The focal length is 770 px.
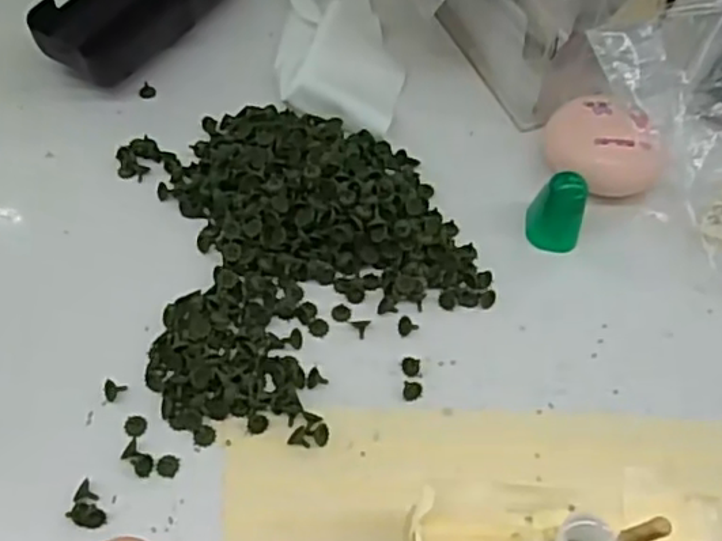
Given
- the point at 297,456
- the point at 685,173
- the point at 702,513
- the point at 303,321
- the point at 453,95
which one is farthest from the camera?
the point at 453,95

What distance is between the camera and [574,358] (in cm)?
28.1

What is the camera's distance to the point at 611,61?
0.966ft

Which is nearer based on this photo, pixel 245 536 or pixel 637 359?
pixel 245 536

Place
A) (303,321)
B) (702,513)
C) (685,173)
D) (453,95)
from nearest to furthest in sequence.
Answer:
(702,513) < (303,321) < (685,173) < (453,95)

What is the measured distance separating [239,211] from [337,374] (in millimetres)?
74

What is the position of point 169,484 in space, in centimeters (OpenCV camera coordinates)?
(-6.1, 6.8, 24.4)

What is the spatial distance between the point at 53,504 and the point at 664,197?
24.8 centimetres

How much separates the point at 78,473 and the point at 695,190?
0.252m

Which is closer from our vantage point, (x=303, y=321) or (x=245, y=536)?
(x=245, y=536)

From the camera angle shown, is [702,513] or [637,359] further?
[637,359]

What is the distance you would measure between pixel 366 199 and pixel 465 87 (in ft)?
0.336

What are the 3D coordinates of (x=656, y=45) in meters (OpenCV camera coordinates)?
(0.117, -0.090, 0.309)

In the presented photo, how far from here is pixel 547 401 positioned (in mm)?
270

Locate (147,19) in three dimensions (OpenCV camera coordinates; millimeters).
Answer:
(-99, -117, 354)

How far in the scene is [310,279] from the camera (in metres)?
0.289

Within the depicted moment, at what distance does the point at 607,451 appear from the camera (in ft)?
0.852

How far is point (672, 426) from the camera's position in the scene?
26.8 cm

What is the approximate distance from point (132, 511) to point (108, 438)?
0.026 m

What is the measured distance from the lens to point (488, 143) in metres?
0.340

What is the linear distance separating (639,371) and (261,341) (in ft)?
0.442

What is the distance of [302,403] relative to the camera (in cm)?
26.0

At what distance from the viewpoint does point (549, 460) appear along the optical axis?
10.12 inches
